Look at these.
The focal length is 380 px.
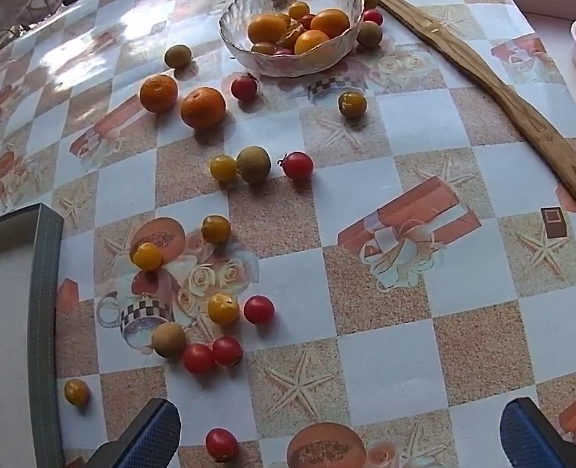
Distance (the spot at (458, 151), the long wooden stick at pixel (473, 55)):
11.0 centimeters.
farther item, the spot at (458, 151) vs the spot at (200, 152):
The spot at (200, 152).
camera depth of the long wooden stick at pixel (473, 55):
29.9 centimeters.
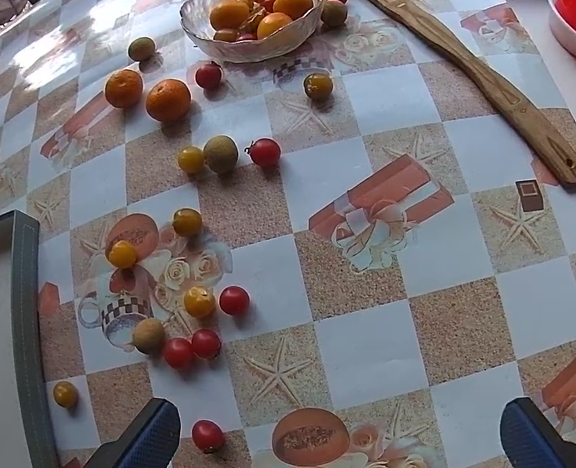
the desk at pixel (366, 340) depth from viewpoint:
24.5 centimeters.
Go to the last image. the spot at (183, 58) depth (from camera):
34.2 centimeters.
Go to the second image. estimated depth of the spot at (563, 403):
20.0 centimeters.
